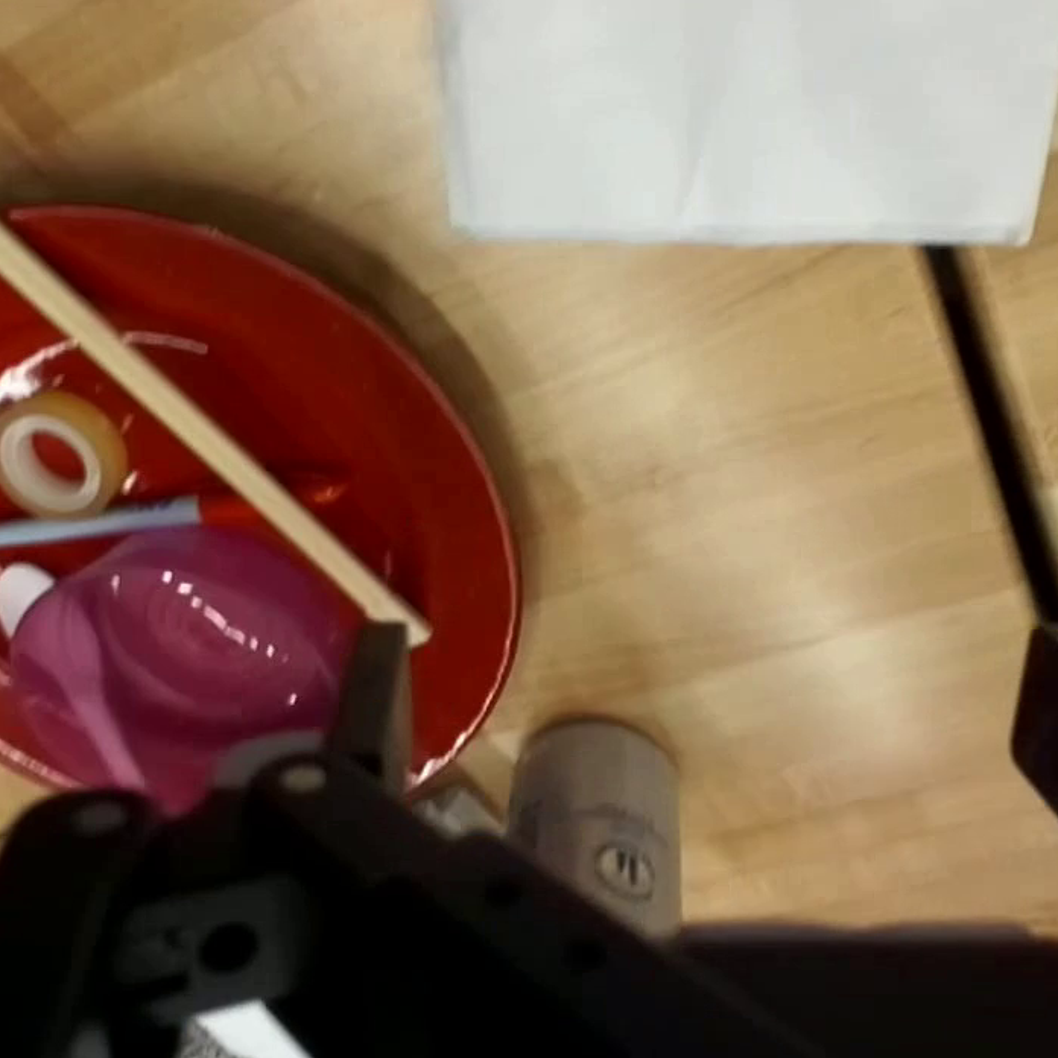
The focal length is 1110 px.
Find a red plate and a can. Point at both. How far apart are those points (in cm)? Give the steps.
Red plate: pixel (342, 394), depth ≈ 35.7 cm
Can: pixel (595, 818), depth ≈ 38.5 cm
Gap in the image plane ≈ 16.5 cm
Depth gap = 38.5 - 35.7 = 2.8 cm
Total distance = √(gap in the image plane² + depth gap²) = √(16.5² + 2.8²) = 16.7 cm
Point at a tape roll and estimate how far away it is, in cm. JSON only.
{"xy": [99, 437], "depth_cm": 37.8}
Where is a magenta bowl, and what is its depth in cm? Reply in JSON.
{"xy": [219, 637], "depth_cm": 42.0}
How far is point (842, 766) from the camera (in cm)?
42.4
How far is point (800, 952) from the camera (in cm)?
9.3
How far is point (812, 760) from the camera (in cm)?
42.5
